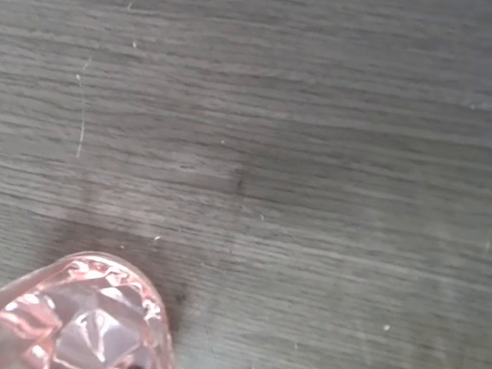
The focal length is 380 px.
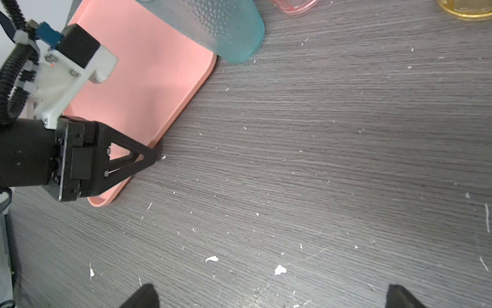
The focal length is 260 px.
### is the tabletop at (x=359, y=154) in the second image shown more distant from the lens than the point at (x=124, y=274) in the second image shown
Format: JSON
{"estimate": false}

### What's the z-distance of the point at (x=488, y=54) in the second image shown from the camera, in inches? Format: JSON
{"estimate_in": 6.5}

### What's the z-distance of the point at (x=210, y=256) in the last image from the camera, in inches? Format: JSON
{"estimate_in": 10.5}

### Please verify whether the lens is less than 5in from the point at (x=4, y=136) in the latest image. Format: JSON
{"estimate": false}

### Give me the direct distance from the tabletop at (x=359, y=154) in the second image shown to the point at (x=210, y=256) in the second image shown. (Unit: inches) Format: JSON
{"estimate_in": 6.6}

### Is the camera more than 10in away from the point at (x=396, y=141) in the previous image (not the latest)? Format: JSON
{"estimate": false}

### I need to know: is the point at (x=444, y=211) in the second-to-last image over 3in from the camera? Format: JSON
{"estimate": true}

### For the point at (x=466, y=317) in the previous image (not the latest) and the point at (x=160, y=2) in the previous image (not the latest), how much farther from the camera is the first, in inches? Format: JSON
{"estimate_in": 0.8}

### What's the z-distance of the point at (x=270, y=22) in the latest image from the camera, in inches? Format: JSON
{"estimate_in": 11.0}

